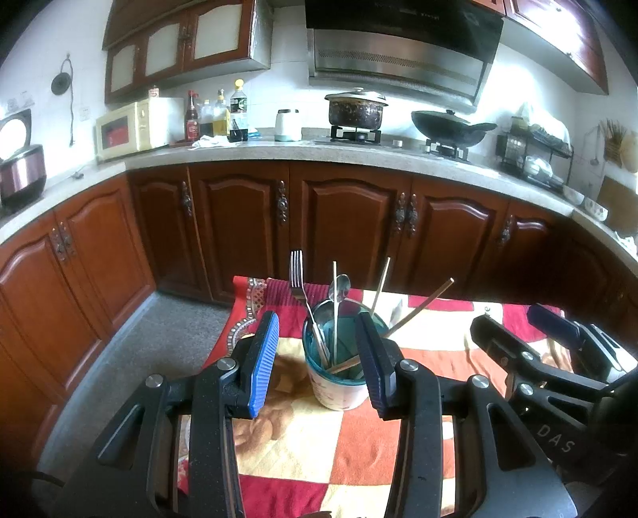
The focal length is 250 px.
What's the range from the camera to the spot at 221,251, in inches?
38.2 in
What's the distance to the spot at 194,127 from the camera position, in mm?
951 mm
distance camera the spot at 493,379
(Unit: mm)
342 mm
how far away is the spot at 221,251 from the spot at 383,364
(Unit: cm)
98.2 cm
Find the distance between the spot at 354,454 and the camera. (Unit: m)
0.260 m
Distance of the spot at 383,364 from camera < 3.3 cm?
no
